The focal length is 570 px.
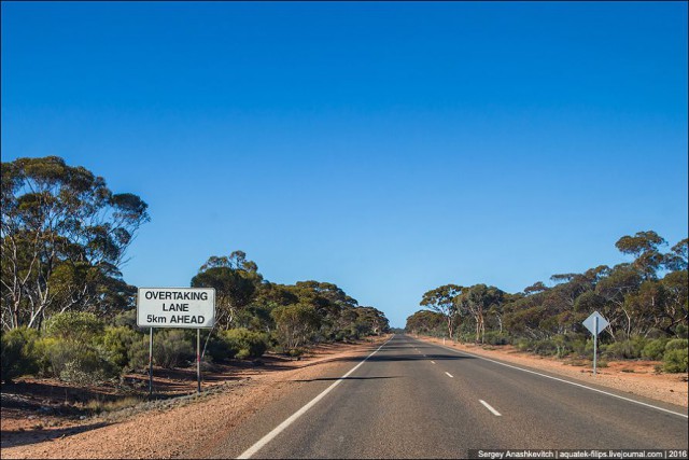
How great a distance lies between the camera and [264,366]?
33.5 metres

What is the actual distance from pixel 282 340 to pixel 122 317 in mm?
25073

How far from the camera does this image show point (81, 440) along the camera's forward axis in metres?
10.1

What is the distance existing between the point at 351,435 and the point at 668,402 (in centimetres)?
978

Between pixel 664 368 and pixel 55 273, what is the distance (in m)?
33.2

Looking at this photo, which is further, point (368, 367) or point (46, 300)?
point (46, 300)

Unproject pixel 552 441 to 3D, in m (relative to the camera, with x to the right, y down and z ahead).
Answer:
(3.23, 3.27, 8.82)

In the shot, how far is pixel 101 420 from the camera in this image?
12.7m

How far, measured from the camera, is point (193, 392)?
62.5 ft

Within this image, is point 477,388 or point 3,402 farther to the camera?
point 477,388

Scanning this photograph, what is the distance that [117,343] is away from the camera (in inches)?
943

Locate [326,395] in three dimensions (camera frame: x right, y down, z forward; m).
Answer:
(-0.49, 4.57, 15.69)

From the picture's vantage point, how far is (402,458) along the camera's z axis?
7781mm

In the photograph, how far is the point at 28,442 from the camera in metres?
10.4

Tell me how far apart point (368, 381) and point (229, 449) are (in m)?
12.1

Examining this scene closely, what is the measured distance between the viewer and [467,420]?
35.7ft

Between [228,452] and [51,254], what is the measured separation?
33.0m

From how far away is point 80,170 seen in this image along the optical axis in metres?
35.0

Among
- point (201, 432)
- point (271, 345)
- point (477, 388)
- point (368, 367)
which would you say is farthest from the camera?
point (271, 345)

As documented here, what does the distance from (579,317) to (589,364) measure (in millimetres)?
16537

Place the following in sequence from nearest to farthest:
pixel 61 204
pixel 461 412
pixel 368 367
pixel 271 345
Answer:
pixel 461 412, pixel 368 367, pixel 61 204, pixel 271 345

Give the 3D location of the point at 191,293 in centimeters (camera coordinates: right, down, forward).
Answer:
(-498, 206, 1845)

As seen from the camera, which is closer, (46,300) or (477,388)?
(477,388)
